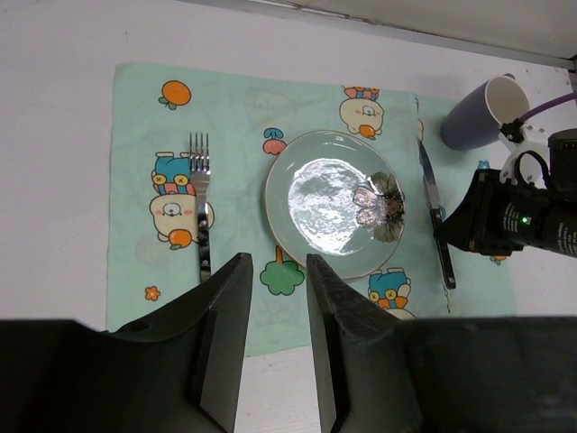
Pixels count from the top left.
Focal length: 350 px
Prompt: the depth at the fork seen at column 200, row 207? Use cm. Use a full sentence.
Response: The fork seen at column 200, row 207 appears at a camera distance of 42.0 centimeters.

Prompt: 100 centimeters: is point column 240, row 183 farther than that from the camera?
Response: No

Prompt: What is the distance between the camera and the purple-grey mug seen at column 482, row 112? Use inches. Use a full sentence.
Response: The camera is separated from the purple-grey mug seen at column 482, row 112 by 18.5 inches.

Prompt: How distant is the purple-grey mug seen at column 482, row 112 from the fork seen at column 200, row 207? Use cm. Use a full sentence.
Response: The direct distance between the fork seen at column 200, row 207 and the purple-grey mug seen at column 482, row 112 works out to 39.2 centimeters.

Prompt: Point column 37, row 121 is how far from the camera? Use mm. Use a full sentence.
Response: The distance between the lens and point column 37, row 121 is 392 millimeters.

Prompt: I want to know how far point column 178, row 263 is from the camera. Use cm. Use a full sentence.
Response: In camera coordinates, point column 178, row 263 has a depth of 40.4 centimeters.

